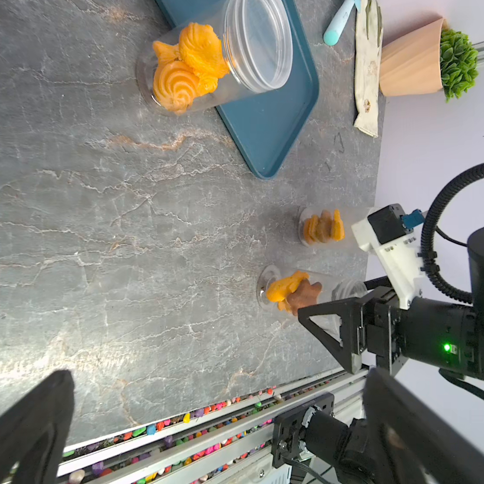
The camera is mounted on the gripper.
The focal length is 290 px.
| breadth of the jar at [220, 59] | 0.069 m. |
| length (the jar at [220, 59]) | 0.135 m. |
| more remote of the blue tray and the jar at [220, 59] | The blue tray. |
